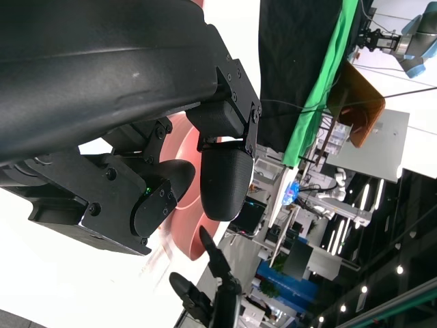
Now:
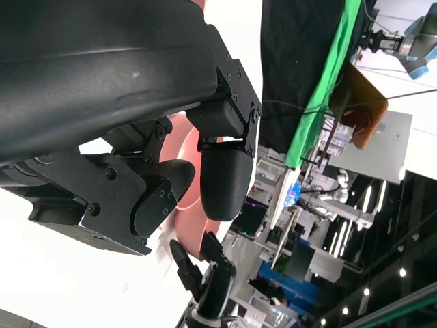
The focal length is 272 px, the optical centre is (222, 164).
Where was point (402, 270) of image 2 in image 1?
[399, 267]
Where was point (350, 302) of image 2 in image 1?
[348, 299]
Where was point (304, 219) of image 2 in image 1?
[302, 217]
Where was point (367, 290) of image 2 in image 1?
[364, 287]
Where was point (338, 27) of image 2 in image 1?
[335, 26]
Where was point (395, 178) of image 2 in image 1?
[393, 176]
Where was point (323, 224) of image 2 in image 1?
[321, 222]
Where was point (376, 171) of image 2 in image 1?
[373, 169]
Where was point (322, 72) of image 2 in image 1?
[320, 70]
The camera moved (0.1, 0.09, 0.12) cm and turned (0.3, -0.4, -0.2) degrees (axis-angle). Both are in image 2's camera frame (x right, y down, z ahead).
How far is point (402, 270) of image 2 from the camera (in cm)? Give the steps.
Match in image 1: (399, 267)
Lens distortion: small
Without the rotation = (399, 267) rotated by (-0.3, 0.4, 0.2) degrees = (402, 270)
Parallax in x = 402 - 402 = 0 px, too small to triangulate
Depth by eye ~ 349.9 cm
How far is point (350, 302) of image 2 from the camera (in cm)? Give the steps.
Match in image 1: (348, 299)
Lens distortion: small
Without the rotation = (348, 299) rotated by (-0.3, 0.4, 0.2) degrees = (350, 302)
Parallax in x = 350 - 350 = 0 px, too small to triangulate
Depth by eye ~ 448.4 cm
